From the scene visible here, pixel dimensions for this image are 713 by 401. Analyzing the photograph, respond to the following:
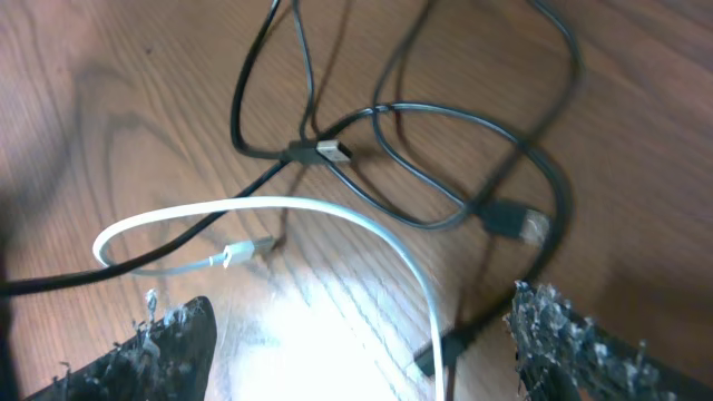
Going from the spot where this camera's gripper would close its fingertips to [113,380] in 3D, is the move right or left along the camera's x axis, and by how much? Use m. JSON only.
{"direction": "left", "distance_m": 0.039}

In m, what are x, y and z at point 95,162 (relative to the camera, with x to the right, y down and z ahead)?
(-0.206, -0.030, 0.287)

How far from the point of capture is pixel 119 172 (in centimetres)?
27.1

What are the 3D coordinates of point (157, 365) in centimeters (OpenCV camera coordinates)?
(-3.6, 3.1, 6.6)

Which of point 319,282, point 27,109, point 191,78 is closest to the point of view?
point 319,282

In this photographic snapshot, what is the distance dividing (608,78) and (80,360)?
13.59 inches

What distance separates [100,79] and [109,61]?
1.8 cm

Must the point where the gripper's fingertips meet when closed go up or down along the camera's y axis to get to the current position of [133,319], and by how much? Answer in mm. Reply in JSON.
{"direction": "down", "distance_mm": 42}

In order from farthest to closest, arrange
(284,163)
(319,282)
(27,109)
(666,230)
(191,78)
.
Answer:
(27,109) > (191,78) > (284,163) > (319,282) > (666,230)

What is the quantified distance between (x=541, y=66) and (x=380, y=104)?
0.264 ft

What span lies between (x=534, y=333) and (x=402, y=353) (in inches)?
3.73

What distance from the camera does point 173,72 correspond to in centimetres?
27.7

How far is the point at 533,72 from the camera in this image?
0.563 feet

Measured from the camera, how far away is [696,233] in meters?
0.13

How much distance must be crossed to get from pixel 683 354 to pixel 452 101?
136mm

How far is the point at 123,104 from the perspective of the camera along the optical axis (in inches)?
11.46

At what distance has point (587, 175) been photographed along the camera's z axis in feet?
0.50

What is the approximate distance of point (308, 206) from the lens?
0.20 meters

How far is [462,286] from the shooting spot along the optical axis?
0.524ft

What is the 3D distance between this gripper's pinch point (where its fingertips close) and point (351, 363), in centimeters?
8.7

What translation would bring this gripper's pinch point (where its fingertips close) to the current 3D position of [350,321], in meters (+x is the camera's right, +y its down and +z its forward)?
(-0.001, 0.025, 0.081)

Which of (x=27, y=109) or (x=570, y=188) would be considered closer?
(x=570, y=188)

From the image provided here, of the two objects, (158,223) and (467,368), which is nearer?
(467,368)

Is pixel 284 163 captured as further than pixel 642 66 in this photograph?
Yes

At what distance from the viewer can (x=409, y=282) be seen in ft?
0.56

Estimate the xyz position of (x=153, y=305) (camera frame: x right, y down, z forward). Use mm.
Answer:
(-126, 67, 226)

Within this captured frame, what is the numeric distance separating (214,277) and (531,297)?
7.10 inches
